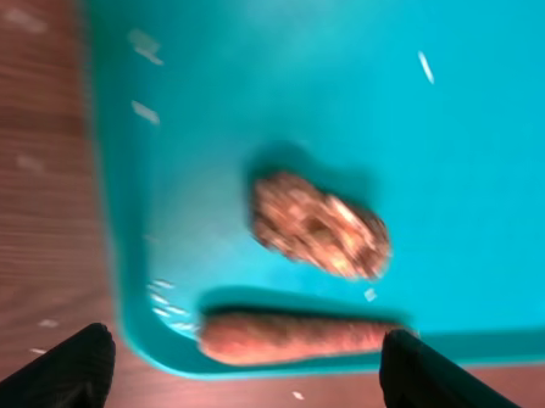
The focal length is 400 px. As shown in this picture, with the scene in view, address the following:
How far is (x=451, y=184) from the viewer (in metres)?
0.20

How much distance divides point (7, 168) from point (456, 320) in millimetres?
255

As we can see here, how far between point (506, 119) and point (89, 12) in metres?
0.18

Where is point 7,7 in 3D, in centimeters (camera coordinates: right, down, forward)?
(-9.3, -6.9, 13.2)

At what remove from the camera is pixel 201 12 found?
0.14m

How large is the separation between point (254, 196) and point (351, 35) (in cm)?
7.7

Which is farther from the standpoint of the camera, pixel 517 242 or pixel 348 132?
pixel 517 242

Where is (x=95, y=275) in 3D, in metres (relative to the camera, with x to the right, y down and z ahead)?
(-0.088, 0.036, 0.193)

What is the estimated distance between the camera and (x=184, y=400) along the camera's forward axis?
0.25m

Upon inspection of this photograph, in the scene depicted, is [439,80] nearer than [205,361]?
Yes

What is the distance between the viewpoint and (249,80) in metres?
0.16

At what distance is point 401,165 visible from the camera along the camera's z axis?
188 mm

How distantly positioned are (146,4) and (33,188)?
0.299ft

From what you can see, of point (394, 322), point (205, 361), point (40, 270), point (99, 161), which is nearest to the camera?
point (99, 161)

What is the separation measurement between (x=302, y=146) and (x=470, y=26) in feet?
0.27

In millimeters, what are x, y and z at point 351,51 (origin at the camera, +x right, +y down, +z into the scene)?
(31, -60, 159)

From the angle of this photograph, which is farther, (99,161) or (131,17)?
(99,161)

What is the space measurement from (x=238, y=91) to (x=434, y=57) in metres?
0.08

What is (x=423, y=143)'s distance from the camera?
18.5cm

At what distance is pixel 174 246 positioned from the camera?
18.9cm

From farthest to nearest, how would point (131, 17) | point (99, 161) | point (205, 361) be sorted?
1. point (205, 361)
2. point (99, 161)
3. point (131, 17)

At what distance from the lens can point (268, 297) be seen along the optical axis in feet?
0.70

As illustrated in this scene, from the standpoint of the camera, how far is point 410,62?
0.542 feet
